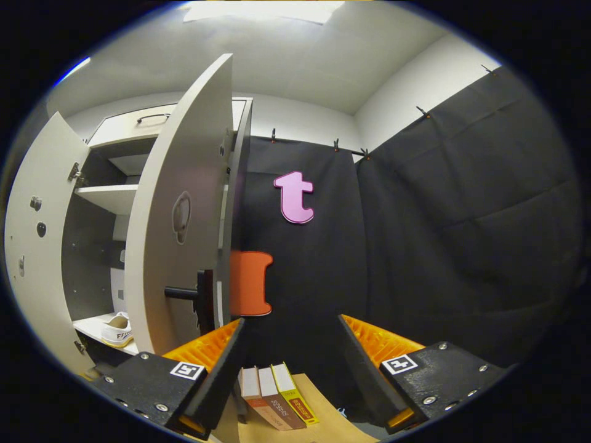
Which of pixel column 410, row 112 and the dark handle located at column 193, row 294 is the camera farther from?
Pixel column 410, row 112
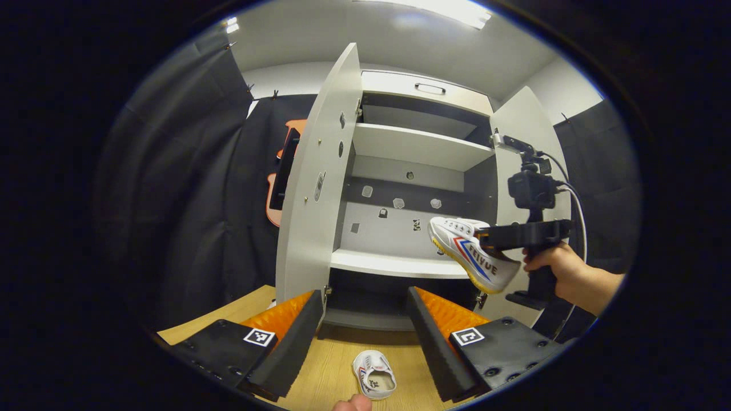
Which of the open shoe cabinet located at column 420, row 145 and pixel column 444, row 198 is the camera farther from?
Pixel column 444, row 198
